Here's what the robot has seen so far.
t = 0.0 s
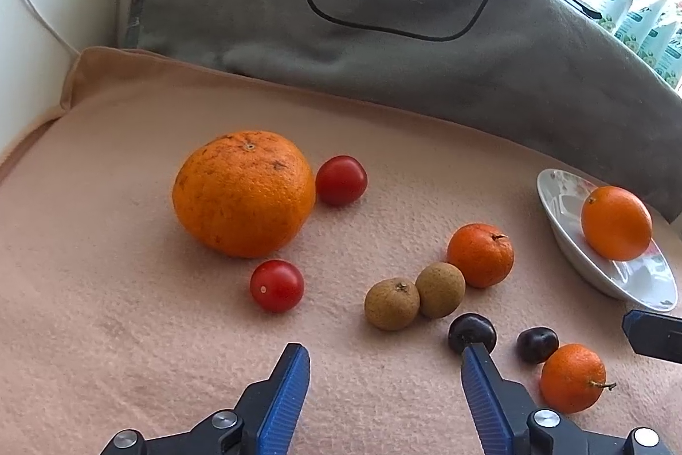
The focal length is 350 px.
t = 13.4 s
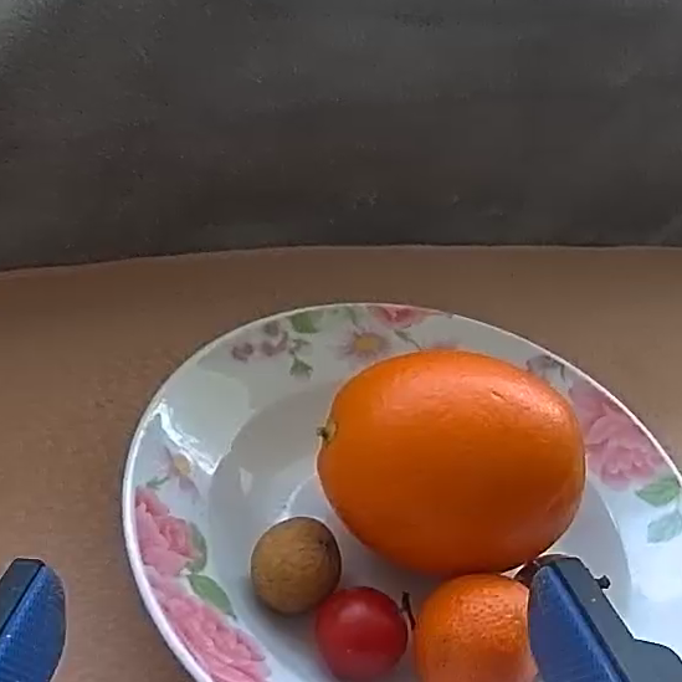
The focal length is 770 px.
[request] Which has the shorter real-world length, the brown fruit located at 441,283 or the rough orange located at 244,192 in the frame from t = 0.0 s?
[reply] The brown fruit
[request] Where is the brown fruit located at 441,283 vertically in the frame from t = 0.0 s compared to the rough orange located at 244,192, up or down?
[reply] Down
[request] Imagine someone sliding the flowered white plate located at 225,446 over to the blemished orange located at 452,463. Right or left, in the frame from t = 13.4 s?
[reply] Right
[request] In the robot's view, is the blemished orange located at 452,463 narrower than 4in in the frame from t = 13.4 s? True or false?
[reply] True
